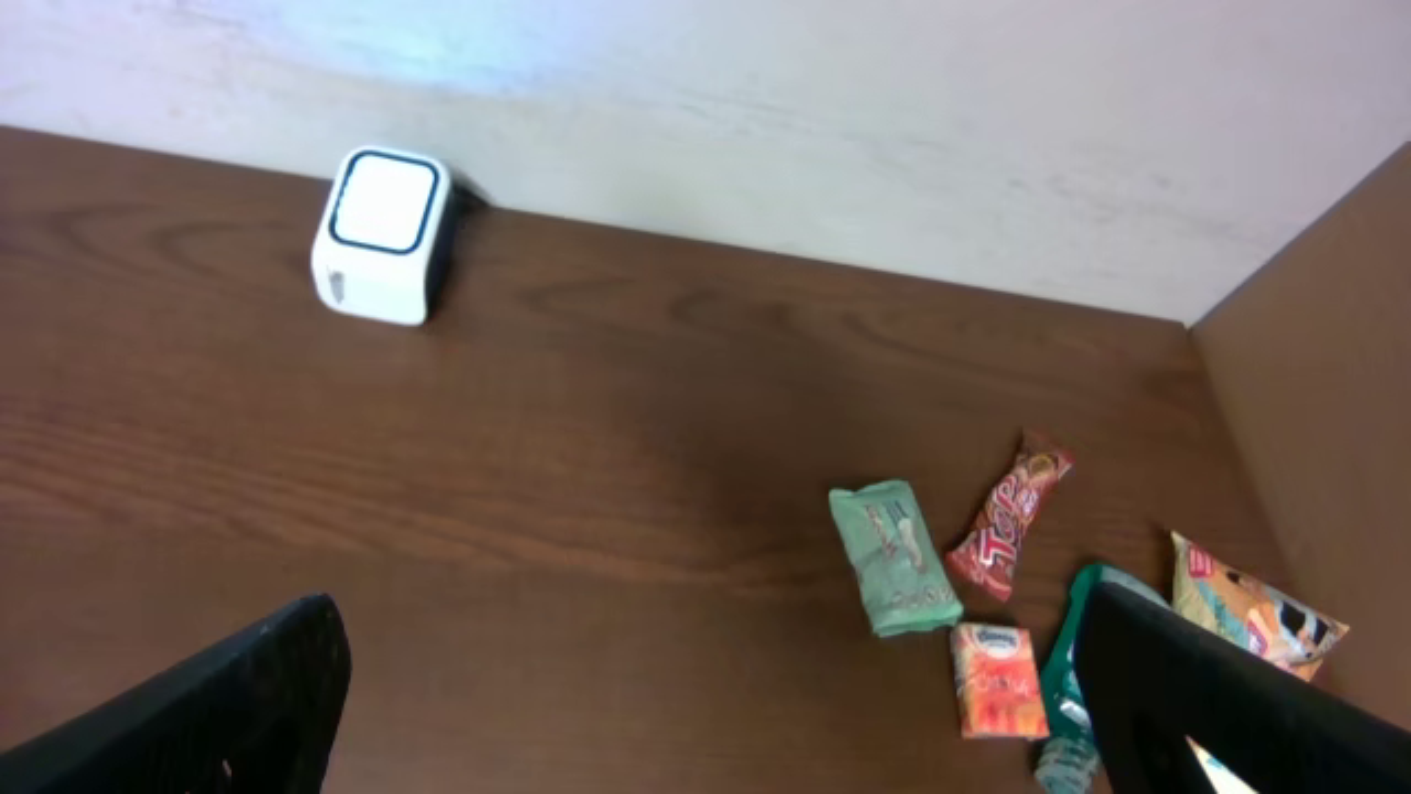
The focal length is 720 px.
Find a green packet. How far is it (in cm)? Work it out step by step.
Position in the image: (909, 596)
Endpoints: (871, 486), (921, 630)
Apparent size = sqrt((921 - 871)^2 + (630 - 486)^2) = 152 px
Real size ≈ 11.0 cm
Depth = focal length * real size / apparent size = 720 * 11.0 / 152 = 52.1 cm
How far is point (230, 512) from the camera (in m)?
0.495
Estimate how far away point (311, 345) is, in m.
0.576
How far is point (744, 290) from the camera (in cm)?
68.0
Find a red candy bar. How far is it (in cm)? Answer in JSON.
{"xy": [982, 559], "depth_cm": 54.2}
